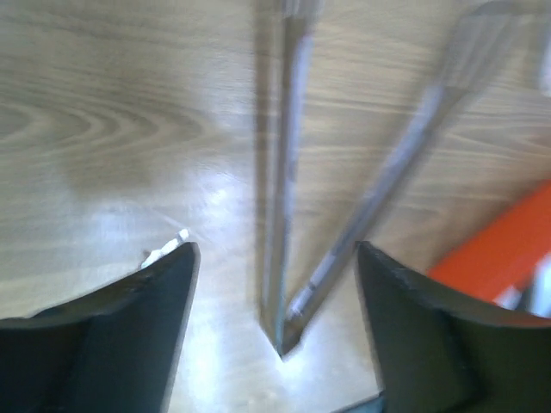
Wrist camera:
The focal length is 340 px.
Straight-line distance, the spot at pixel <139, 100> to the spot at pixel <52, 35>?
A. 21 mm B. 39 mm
B

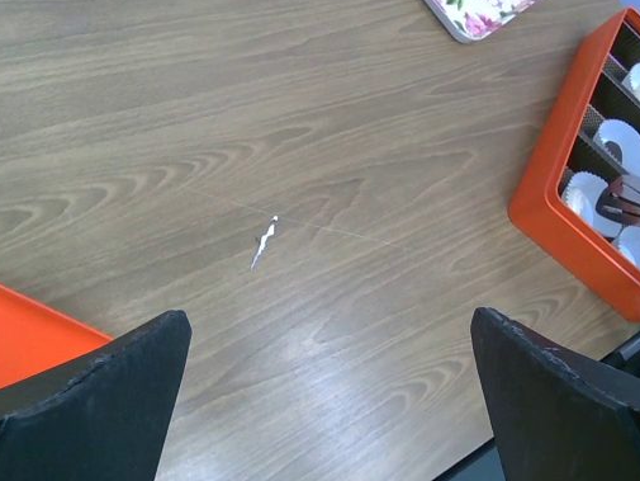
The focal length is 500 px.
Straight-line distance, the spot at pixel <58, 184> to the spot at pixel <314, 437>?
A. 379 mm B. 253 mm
B

